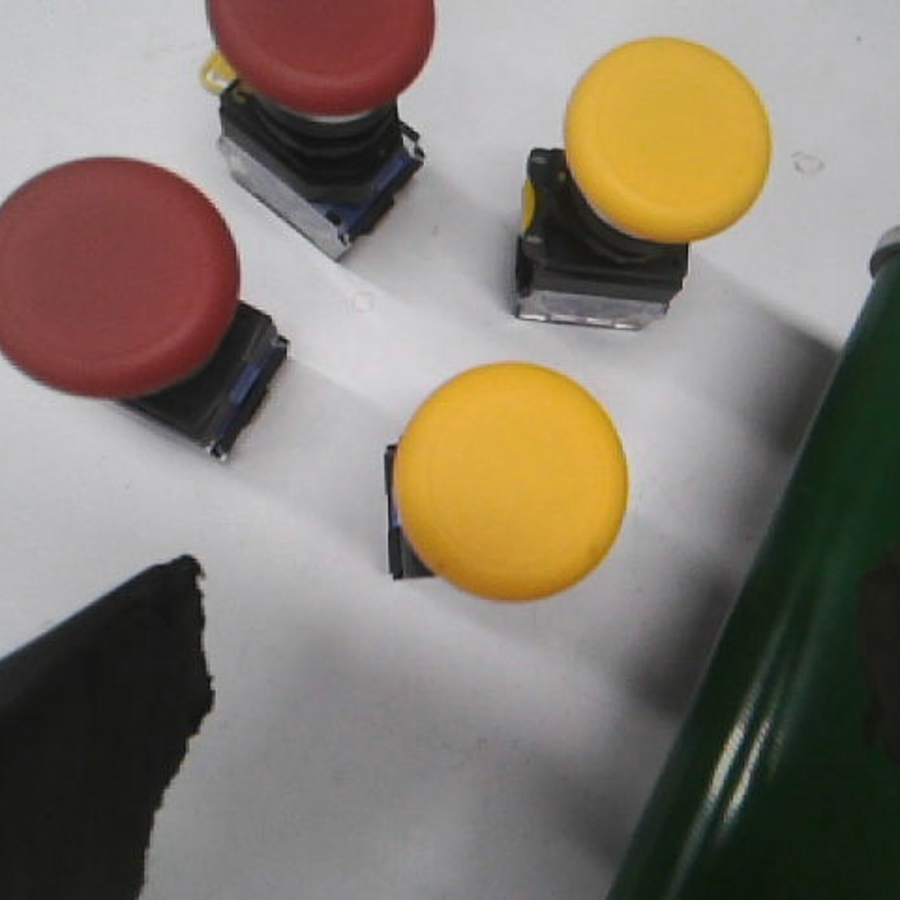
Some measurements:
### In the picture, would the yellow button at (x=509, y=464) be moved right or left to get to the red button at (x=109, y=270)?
left

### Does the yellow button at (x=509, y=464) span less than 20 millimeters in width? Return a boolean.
False

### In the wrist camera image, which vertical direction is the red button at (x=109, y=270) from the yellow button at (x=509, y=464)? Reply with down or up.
up

